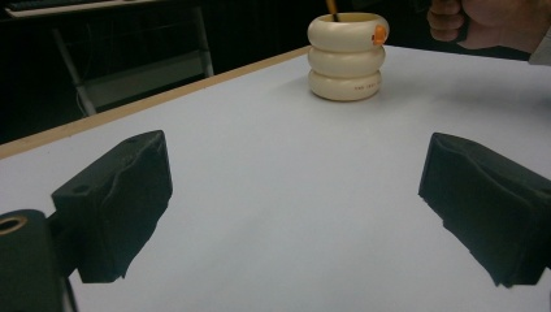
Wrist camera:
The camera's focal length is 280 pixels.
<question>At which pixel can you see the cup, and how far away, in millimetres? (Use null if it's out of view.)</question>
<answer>348,59, 350 millimeters</answer>
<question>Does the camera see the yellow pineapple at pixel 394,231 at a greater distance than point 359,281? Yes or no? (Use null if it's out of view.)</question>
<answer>null</answer>
